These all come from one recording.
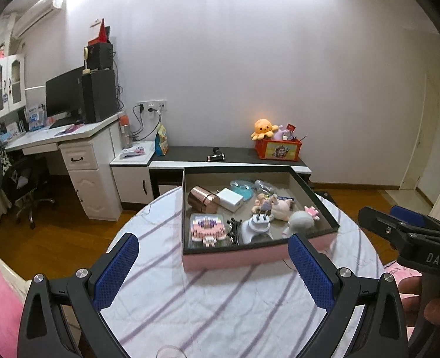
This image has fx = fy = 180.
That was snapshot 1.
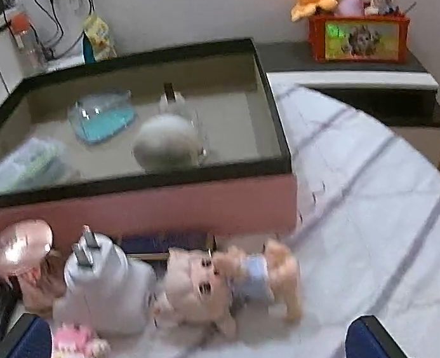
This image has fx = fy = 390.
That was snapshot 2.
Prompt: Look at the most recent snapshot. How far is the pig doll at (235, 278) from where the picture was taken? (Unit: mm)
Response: 199

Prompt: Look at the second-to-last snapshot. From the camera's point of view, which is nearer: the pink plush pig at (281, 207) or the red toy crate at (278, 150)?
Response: pink plush pig

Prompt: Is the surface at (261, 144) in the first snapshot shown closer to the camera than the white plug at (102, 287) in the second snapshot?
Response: no

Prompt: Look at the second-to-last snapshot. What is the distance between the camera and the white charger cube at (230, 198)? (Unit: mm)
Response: 382

